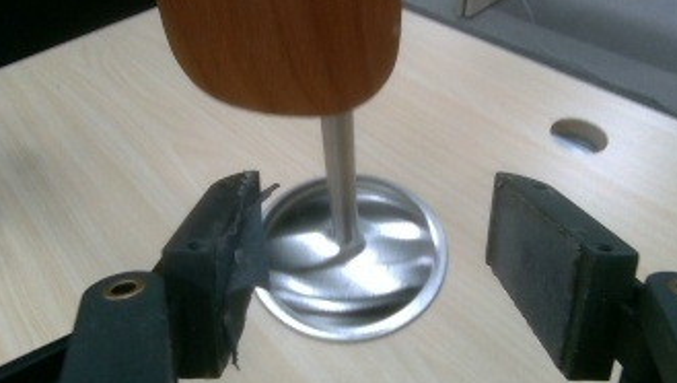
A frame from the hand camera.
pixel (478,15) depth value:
2051 mm
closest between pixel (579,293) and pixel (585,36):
Pixel (579,293)
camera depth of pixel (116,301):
62 mm
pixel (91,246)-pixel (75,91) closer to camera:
Pixel (91,246)
